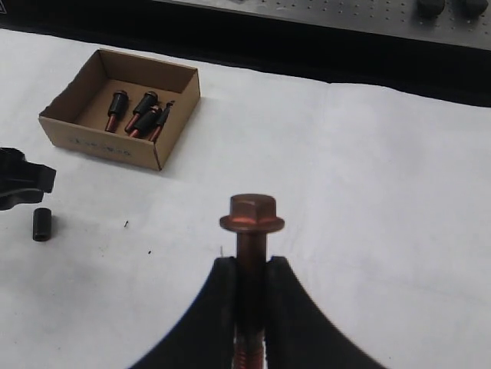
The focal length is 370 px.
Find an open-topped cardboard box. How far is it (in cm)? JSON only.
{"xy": [100, 141], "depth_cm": 45.1}
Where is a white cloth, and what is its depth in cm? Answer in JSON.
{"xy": [368, 193], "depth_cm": 46.1}
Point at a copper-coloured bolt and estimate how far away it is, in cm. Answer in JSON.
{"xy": [252, 214], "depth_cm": 10.1}
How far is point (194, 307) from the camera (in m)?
0.081
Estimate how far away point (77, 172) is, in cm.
46.7
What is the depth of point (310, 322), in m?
0.075
